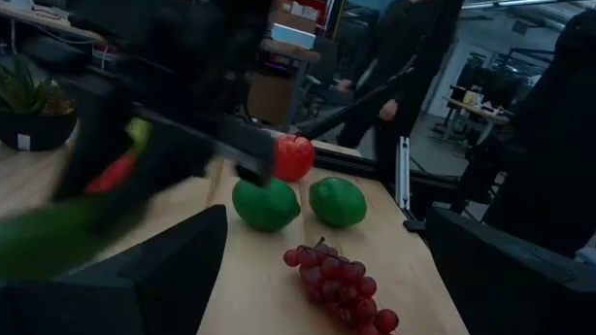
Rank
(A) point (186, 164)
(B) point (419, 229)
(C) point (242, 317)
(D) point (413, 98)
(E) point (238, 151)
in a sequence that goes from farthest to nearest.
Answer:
(D) point (413, 98)
(B) point (419, 229)
(C) point (242, 317)
(A) point (186, 164)
(E) point (238, 151)

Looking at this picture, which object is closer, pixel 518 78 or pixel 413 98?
pixel 413 98

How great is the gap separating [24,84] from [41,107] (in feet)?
0.098

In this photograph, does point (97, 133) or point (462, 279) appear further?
point (97, 133)

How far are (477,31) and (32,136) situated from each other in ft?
18.701

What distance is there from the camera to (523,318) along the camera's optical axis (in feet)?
0.216

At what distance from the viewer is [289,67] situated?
101.50 inches

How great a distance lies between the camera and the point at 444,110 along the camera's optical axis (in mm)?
5039

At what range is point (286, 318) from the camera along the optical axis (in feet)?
0.957

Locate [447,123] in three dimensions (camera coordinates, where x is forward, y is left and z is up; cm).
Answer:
(481.5, -233.0, 67.8)

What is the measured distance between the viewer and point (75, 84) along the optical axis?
20.0cm

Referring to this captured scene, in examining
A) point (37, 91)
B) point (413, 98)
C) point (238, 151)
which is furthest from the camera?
point (413, 98)

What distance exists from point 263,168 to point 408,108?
0.504 m

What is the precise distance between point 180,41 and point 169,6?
1.8cm

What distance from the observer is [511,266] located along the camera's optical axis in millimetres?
69

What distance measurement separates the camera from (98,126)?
20.4cm

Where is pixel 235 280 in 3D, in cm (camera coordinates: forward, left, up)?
(31.8, 6.3, -11.4)

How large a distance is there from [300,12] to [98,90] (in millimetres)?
2443

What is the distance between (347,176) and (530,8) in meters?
5.598

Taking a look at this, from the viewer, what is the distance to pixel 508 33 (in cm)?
467.3

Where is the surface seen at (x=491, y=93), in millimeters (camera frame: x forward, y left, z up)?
(4821, -3033, 1154)

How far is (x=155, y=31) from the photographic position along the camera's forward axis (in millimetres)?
162
